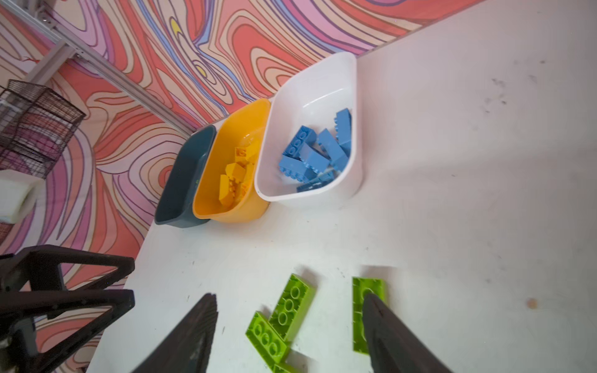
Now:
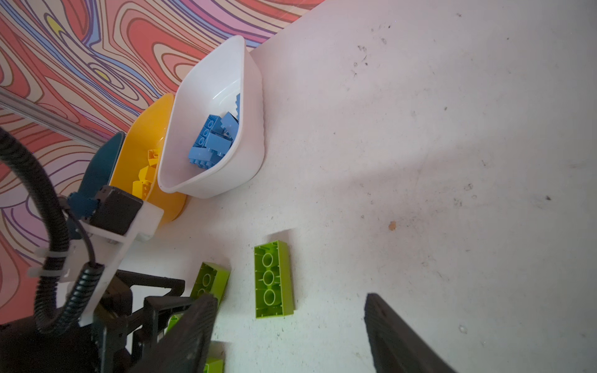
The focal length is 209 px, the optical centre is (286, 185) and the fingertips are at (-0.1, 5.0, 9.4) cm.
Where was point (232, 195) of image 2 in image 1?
[320, 211]
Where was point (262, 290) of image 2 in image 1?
[360, 324]
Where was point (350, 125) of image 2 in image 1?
[477, 170]
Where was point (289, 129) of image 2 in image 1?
[394, 158]
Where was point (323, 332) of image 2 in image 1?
out of view
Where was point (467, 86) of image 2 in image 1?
out of view
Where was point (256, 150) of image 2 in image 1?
[354, 174]
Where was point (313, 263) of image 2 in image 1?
[417, 312]
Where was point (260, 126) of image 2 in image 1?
[360, 147]
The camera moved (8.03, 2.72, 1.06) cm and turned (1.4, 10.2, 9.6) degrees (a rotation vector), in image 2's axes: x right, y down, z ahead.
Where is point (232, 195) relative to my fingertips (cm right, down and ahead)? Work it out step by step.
Match in image 1: (320, 211)
Lens distortion: small
Corrected for the turn = (320, 211) rotated by (-1.4, -10.2, -9.6) degrees = (287, 213)
Disparity in x = 287 - 232 = 55 px
Pixels from centre = 287 - 286 = 1 px
Depth = (focal length * move right - pixels from centre * move ahead) / disparity = (209 * 8.03 - 1 * 1.06) / 55 = (1678.27 - 1.06) / 55 = 1677.21 / 55 = 30.5 cm
Right of the camera: about -7.9 cm
Down from the camera: about 1.3 cm
From the fingertips = (right, down, depth) - fingertips = (-7.9, 1.3, 30.5) - (-0.1, 5.0, 9.4) = (-7.8, -3.7, 21.1) cm
If I closed now, would that point be between the fingertips? no
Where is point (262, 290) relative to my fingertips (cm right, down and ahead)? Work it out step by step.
Match in image 1: (360, 324)
Lens distortion: small
Corrected for the turn = (360, 324) rotated by (-1.4, -10.2, -9.6) degrees = (342, 313)
Disparity in x = 342 - 262 = 80 px
Pixels from centre = 342 - 286 = 56 px
Depth = (focal length * move right - pixels from centre * move ahead) / disparity = (209 * 8.03 - 56 * 1.06) / 80 = (1678.27 - 59.36) / 80 = 1618.91 / 80 = 20.2 cm
Right of the camera: about -2.3 cm
Down from the camera: about 9.5 cm
From the fingertips = (right, down, depth) - fingertips = (-2.3, 9.5, 20.2) - (-0.1, 5.0, 9.4) = (-2.2, 4.5, 10.8) cm
If I closed now, would that point be between the fingertips? no
